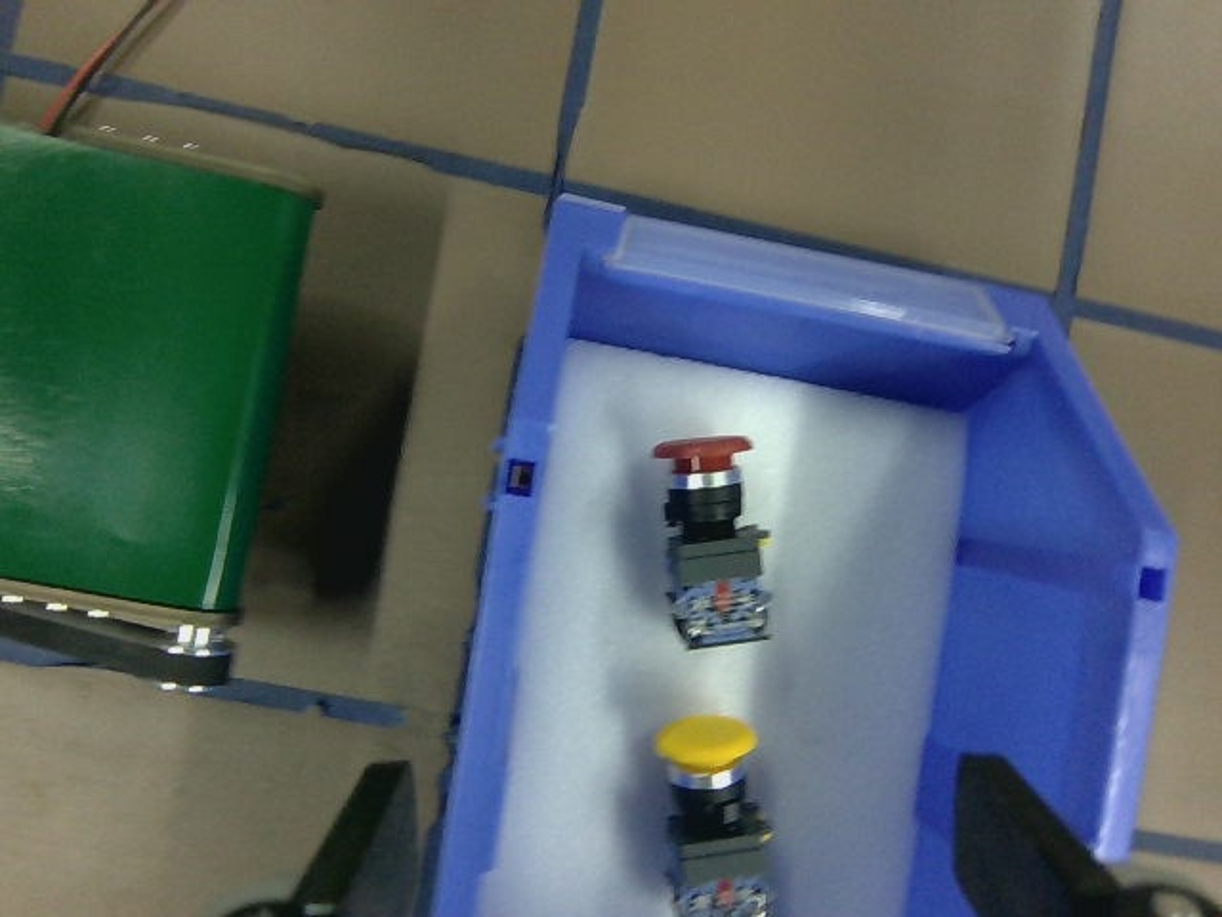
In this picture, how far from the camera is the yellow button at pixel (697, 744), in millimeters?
332 millimeters.

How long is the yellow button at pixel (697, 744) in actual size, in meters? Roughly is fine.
0.04 meters.

